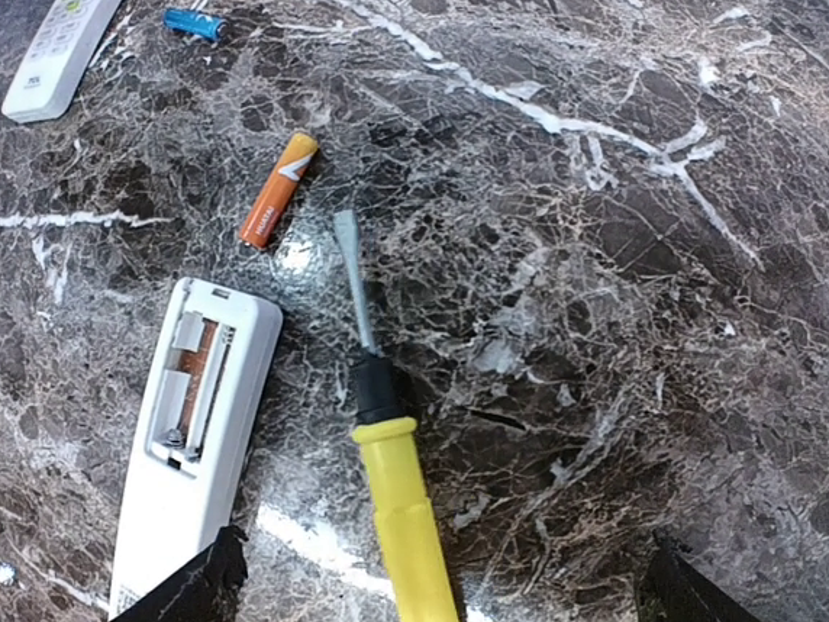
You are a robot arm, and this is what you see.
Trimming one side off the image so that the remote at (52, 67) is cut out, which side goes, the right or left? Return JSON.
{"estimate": "left"}
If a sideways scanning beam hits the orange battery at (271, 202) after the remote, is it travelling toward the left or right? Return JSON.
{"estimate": "right"}
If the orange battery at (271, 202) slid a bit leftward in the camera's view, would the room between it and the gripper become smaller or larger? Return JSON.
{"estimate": "larger"}
